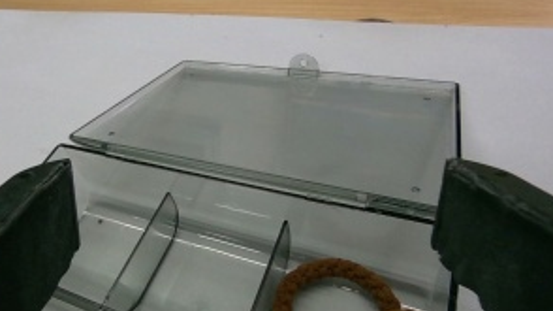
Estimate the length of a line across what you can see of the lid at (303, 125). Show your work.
Physical size ≈ 20.0 cm
Opposite edges: (135, 93), (455, 155)
Size in pixels = √((455 − 135)² + (155 − 93)²) = 326 px
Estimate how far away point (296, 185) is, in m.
0.163
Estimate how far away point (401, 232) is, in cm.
15.2
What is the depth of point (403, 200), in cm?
14.9
